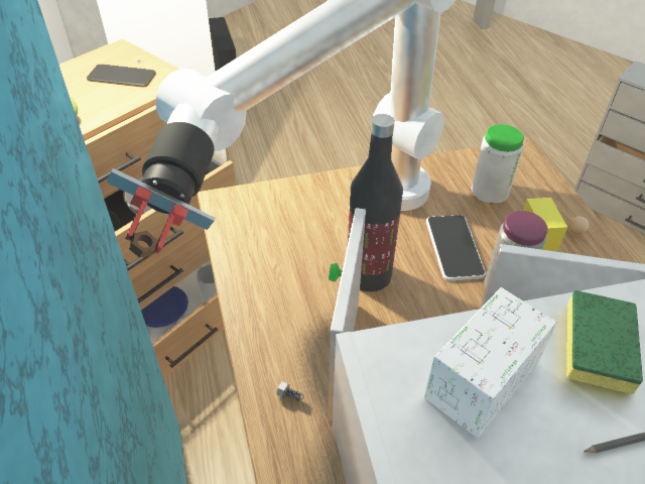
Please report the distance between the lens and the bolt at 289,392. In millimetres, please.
823 mm
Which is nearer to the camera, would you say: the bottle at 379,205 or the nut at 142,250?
The nut
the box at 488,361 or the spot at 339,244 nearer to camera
The box at 488,361
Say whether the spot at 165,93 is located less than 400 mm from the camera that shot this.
Nope
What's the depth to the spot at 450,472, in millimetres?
550 mm
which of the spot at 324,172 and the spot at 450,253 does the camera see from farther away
The spot at 324,172
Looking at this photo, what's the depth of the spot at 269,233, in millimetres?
1058 mm
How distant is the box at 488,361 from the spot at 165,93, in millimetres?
564 mm
